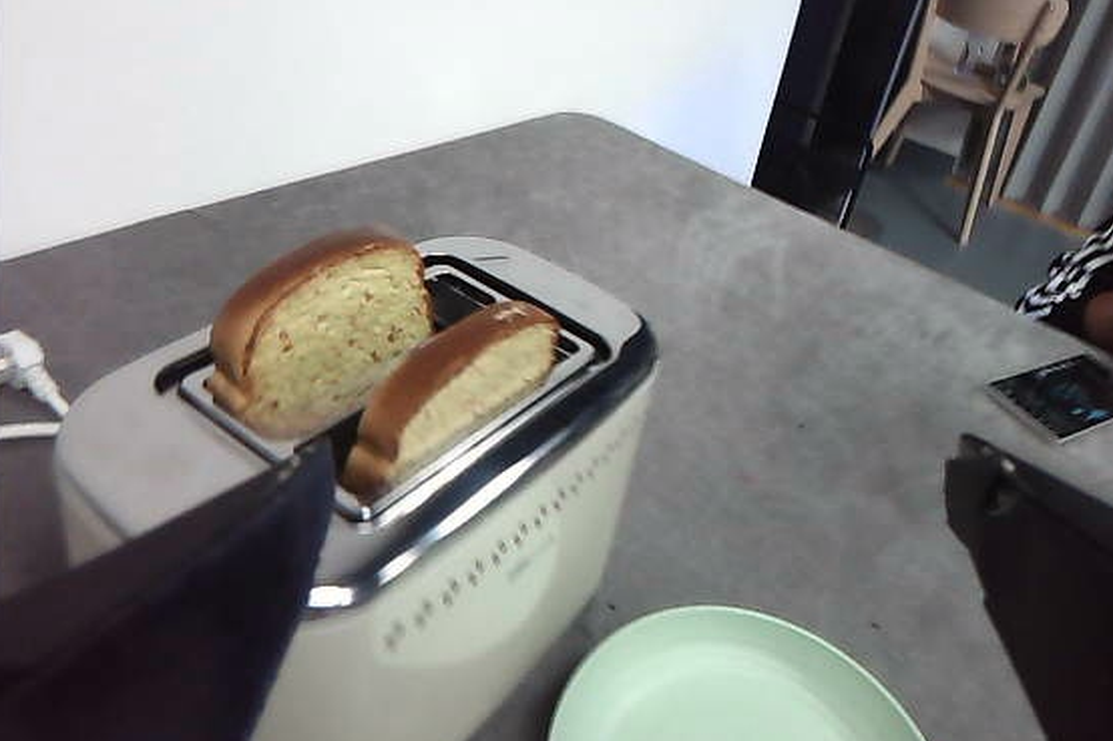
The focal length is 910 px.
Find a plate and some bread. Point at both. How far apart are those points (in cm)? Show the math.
Plate: at (692, 685), depth ≈ 49.4 cm
Bread: at (330, 318), depth ≈ 38.6 cm
Difference in the image plane ≈ 25.7 cm
Depth difference = 49.4 − 38.6 = 10.8 cm
Distance = √(difference in the image plane² + depth difference²) = √(25.7² + 10.8²) = 27.9 cm
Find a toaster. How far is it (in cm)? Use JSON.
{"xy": [451, 579], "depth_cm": 34.7}
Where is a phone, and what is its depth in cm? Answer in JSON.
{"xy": [1075, 394], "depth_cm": 83.1}
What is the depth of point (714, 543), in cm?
59.6
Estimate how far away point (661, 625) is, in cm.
50.4
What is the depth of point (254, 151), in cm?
84.8
